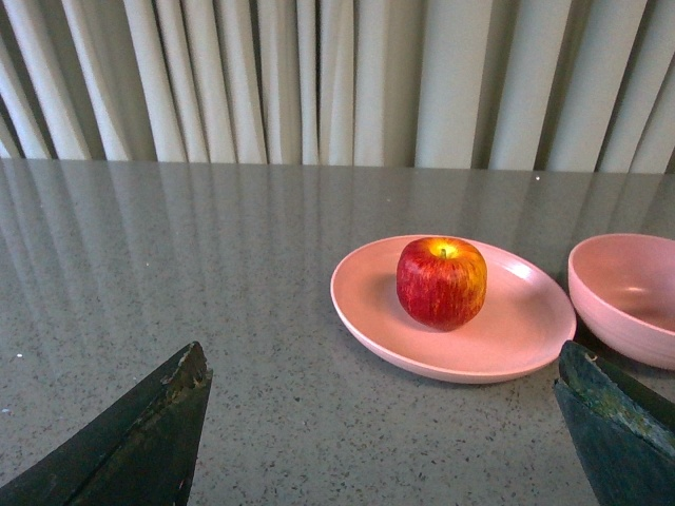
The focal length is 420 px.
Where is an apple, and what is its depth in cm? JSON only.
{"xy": [441, 271], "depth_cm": 30.2}
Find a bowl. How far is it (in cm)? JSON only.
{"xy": [619, 273], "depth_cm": 37.6}
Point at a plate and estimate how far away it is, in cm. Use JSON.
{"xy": [523, 324], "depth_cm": 34.4}
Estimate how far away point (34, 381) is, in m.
0.288
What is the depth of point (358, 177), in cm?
68.3
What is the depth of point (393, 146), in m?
0.728
